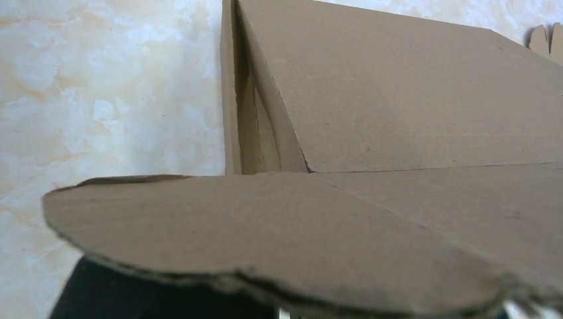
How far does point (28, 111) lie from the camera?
0.199m

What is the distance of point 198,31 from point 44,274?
8.36 inches

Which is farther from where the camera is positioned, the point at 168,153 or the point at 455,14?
the point at 455,14

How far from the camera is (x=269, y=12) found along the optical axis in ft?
0.646

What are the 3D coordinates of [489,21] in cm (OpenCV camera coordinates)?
(27.4, -18.5, 38.1)

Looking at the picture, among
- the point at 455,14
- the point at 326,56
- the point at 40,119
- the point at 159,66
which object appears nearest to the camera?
the point at 326,56

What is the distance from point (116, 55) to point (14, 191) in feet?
0.388

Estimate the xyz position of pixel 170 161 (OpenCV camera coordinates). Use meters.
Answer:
(-0.089, 0.002, 0.221)

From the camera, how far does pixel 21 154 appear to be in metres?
0.192

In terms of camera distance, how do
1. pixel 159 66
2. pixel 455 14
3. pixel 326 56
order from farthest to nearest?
pixel 455 14, pixel 159 66, pixel 326 56

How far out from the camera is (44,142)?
0.197m

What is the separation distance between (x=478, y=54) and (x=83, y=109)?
1.032 ft

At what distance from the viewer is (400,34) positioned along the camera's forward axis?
0.734 feet

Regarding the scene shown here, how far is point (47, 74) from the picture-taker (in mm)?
207

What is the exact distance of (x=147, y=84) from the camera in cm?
22.7

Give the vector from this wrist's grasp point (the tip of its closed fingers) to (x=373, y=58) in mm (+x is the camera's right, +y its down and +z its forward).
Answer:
(57, -86, 38)

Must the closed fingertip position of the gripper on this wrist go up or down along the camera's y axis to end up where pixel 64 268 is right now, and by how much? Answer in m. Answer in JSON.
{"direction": "down", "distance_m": 0.052}

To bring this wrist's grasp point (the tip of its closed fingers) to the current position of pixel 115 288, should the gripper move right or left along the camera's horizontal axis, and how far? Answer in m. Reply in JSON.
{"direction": "left", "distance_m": 0.019}

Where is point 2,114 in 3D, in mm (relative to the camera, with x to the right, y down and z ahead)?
(-193, -31, 194)

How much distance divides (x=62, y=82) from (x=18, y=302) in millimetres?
148

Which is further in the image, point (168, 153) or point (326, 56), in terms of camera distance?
point (168, 153)

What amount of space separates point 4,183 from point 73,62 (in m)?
0.096

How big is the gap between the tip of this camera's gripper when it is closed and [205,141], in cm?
11.1

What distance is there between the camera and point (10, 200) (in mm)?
185

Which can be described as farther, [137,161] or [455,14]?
[455,14]

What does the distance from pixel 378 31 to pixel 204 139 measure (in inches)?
6.29

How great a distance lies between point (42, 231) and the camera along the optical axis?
7.36 inches
